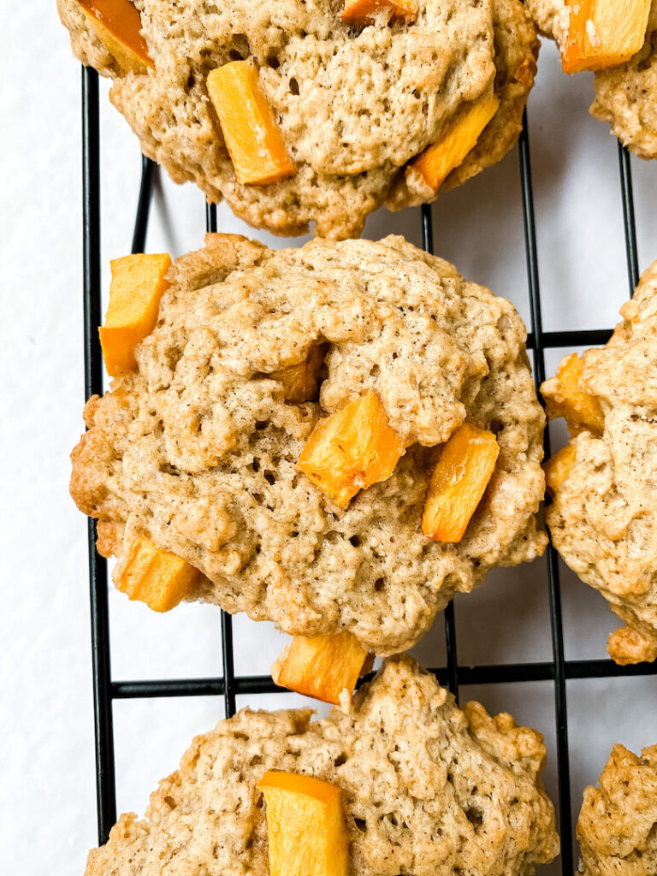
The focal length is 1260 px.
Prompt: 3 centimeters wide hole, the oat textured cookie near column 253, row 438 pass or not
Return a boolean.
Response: False

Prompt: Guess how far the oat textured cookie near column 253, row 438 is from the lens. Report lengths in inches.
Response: Its depth is about 7.5 inches.

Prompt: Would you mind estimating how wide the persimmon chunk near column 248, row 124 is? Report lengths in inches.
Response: Probably around 0.3 inches.

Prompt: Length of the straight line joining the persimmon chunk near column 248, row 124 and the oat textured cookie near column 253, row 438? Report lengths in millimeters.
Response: Straight line: 50 millimeters.

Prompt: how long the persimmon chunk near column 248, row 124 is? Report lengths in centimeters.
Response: Estimated 2.0 centimeters.

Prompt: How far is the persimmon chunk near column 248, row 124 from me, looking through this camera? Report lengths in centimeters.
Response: I'd estimate 19.7 centimeters.

